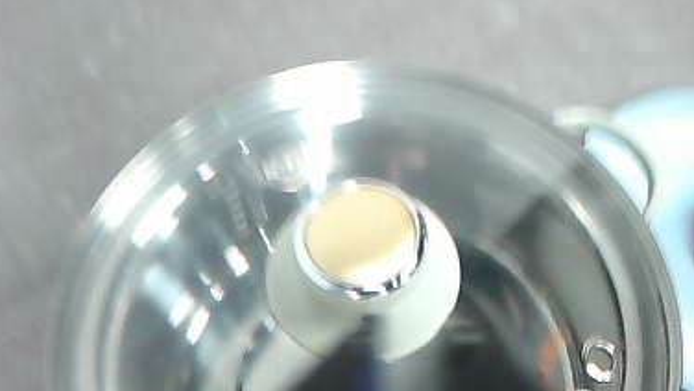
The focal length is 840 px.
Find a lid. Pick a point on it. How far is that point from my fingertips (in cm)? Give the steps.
Where the fingertips would meet: at (413, 339), depth ≈ 13.3 cm
Lid: at (172, 353), depth ≈ 36.9 cm
Ahead = object depth − fingertip depth = 36.9 − 13.3 = 23.6 cm
Right of the fingertips ≈ -10.6 cm
Down from the fingertips ≈ 5.3 cm
Straight-line distance = √(ahead² + right² + down²) = √(23.6² + (-10.6)² + 5.3²) = 26.4 cm
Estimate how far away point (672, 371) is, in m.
0.319
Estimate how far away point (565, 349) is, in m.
0.401
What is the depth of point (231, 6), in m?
0.602
